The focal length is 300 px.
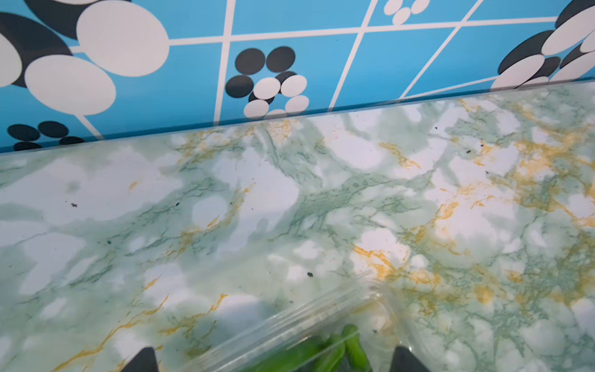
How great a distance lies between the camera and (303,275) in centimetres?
22.5

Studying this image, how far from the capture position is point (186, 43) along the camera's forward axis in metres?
0.216

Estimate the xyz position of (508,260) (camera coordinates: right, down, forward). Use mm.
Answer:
(174, 59, 269)

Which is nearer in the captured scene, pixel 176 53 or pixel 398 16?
pixel 176 53

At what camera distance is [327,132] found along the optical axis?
28.5 cm

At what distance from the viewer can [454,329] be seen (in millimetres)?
234

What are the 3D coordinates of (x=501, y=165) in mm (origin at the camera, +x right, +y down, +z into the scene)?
(193, -18, 312)

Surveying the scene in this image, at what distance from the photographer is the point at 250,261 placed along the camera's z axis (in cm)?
22.0

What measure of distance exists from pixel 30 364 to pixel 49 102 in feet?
0.563

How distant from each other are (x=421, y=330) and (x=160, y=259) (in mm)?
195

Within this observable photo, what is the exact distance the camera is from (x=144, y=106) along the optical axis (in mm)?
247

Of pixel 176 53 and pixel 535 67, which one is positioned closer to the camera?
pixel 176 53

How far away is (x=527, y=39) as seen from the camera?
0.342 m

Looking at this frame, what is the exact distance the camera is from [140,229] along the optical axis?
0.211 meters

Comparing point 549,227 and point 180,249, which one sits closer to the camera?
point 180,249

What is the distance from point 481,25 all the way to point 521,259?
202mm

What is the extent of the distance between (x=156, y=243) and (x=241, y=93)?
14.3cm
